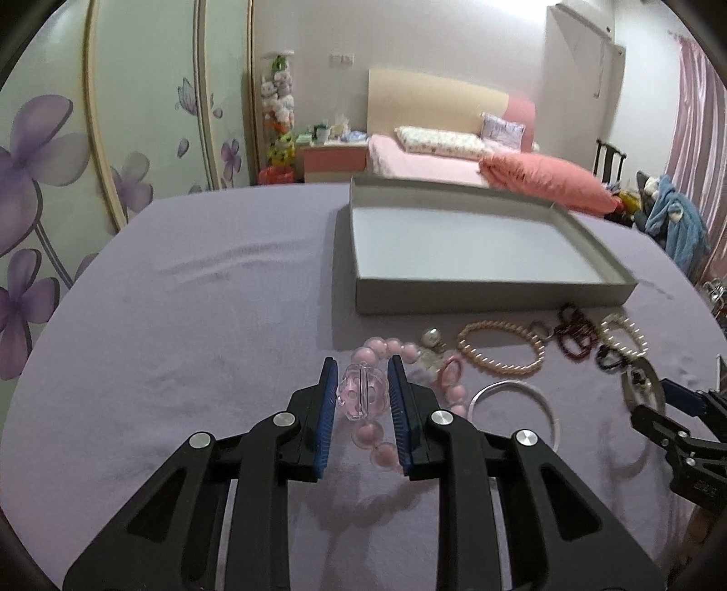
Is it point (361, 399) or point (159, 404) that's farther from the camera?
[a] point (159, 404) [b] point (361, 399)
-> a
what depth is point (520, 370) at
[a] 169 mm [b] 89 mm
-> a
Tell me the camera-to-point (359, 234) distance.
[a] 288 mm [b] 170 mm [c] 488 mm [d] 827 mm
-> a
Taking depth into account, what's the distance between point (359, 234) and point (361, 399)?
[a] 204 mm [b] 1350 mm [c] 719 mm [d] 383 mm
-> a
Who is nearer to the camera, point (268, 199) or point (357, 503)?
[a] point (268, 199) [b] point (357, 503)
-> b
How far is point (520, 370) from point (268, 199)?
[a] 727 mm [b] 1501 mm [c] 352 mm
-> c
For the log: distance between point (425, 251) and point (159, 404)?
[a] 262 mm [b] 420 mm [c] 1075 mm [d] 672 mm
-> a
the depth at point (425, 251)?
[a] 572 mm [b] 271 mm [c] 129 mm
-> b
